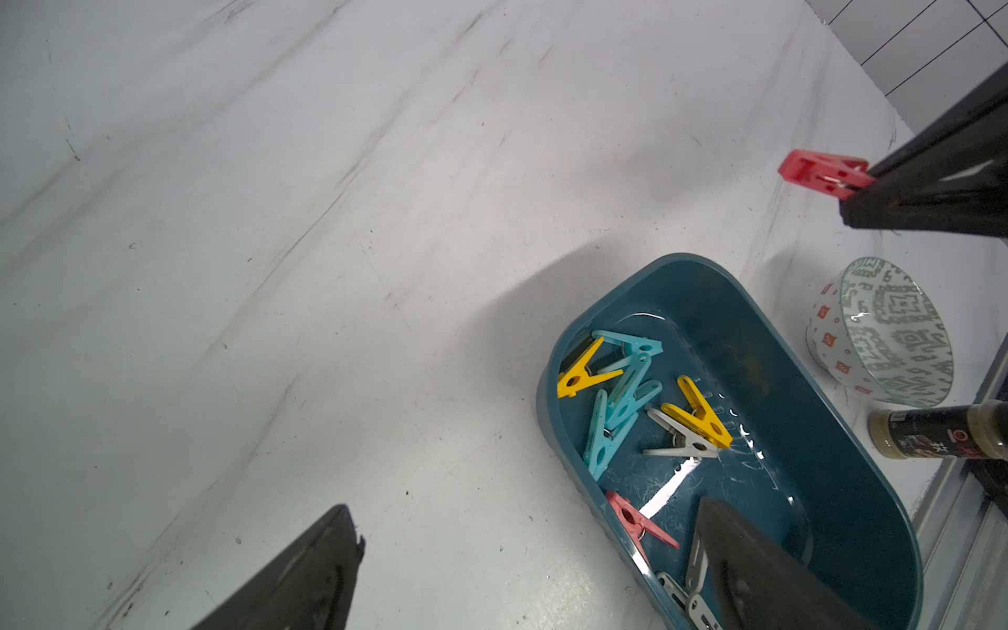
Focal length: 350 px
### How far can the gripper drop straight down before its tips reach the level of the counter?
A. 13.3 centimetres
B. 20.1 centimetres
A

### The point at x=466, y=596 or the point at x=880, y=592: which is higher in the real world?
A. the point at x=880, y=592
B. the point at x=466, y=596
A

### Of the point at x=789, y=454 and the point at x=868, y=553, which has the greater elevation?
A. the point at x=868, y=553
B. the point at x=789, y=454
A

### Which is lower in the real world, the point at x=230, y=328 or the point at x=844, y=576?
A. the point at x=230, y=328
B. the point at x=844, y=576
A

